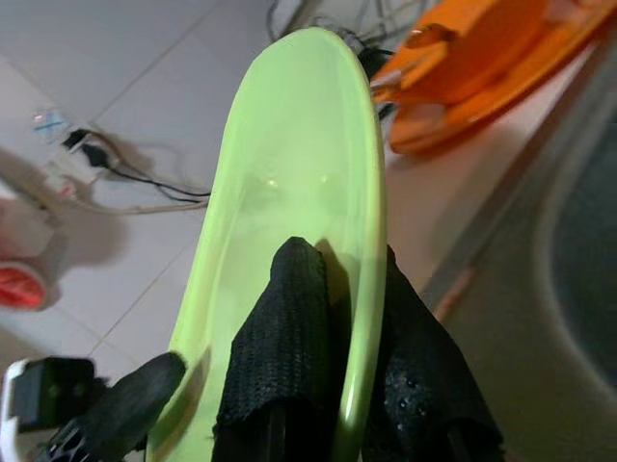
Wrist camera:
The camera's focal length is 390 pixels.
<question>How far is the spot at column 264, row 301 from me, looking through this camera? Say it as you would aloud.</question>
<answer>seven centimetres</answer>
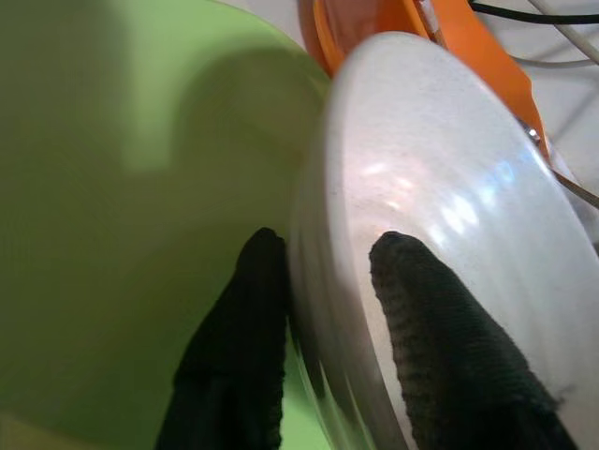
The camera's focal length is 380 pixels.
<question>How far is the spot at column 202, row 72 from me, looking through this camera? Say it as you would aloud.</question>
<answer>fourteen centimetres</answer>
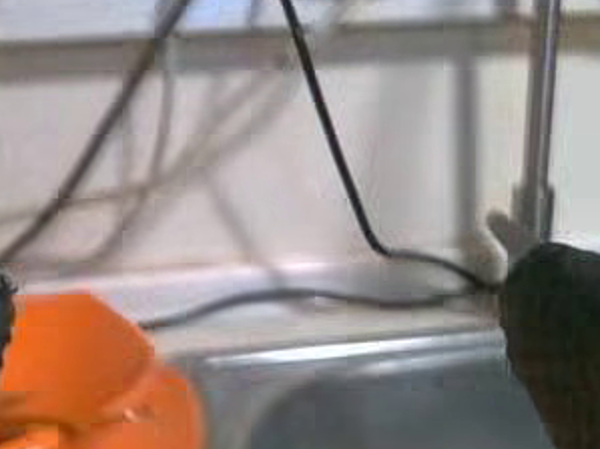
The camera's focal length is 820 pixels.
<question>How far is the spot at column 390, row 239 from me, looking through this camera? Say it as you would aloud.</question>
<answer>sixty-one centimetres</answer>
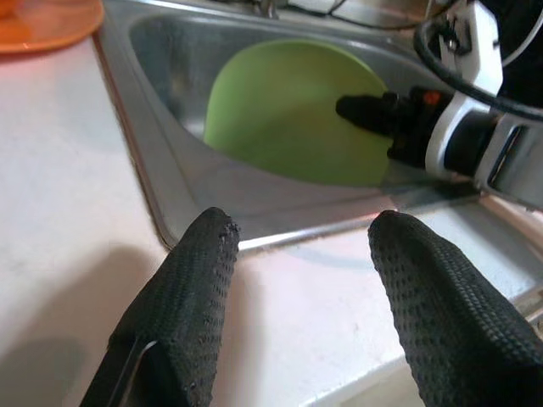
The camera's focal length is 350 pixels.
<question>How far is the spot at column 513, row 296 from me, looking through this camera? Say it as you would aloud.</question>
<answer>twenty-one centimetres</answer>
